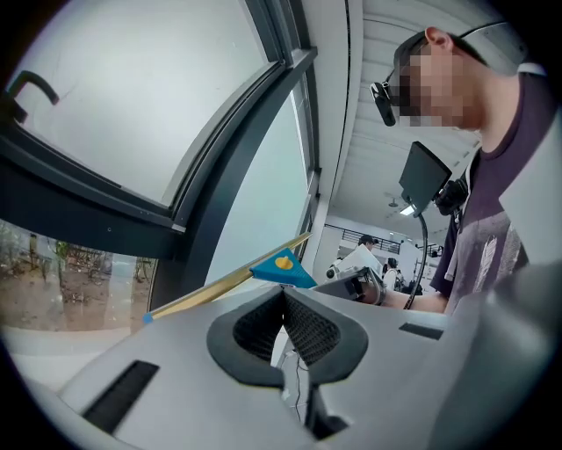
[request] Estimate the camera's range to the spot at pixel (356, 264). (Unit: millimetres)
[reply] 217
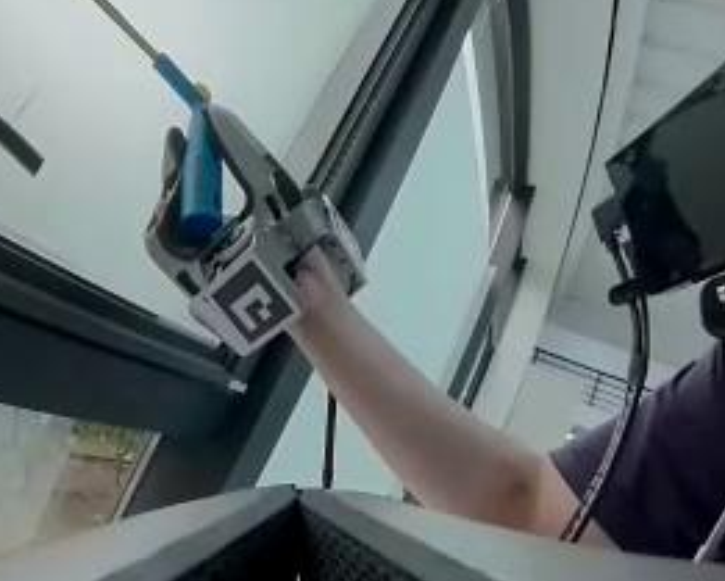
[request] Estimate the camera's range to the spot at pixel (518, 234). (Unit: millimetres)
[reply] 2377
